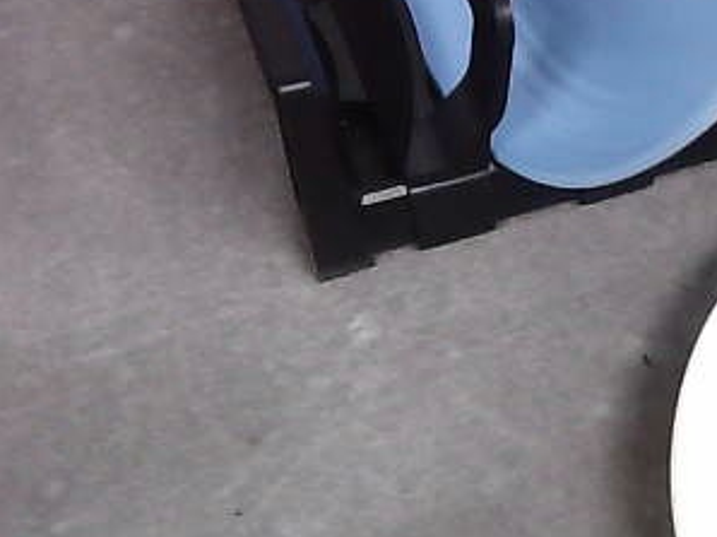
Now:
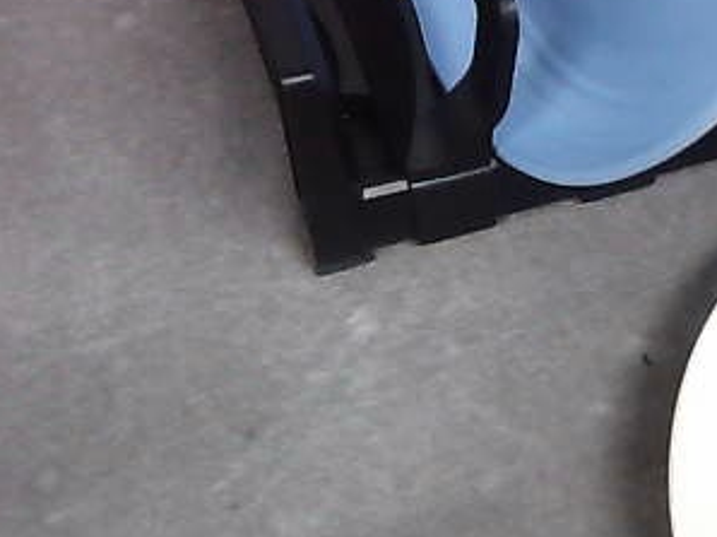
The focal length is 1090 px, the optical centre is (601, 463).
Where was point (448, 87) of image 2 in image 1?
[446, 92]
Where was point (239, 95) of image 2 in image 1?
[238, 103]
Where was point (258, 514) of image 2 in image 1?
[262, 519]
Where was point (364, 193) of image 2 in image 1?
[363, 199]
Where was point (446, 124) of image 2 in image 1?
[444, 128]
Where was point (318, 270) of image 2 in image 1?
[319, 276]
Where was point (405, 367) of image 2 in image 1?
[406, 371]
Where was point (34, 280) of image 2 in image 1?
[37, 290]
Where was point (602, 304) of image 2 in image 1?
[602, 306]
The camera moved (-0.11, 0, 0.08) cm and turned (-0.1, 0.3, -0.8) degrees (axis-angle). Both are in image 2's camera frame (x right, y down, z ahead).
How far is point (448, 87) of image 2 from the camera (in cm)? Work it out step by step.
Match in image 1: (446, 92)
Lens distortion: small
With the camera's turn undone = (446, 92) rotated by (0.1, -0.3, 0.8) degrees = (445, 87)
Disparity in x = 445 − 448 = -3 px, too small to triangulate
Depth ≈ 30.2 cm
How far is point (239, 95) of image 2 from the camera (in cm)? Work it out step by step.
Match in image 1: (238, 103)
Lens distortion: small
With the camera's turn undone = (238, 103) rotated by (0.1, -0.3, 0.8) degrees = (237, 95)
Disparity in x = 237 − 239 = -2 px, too small to triangulate
Depth ≈ 32.2 cm
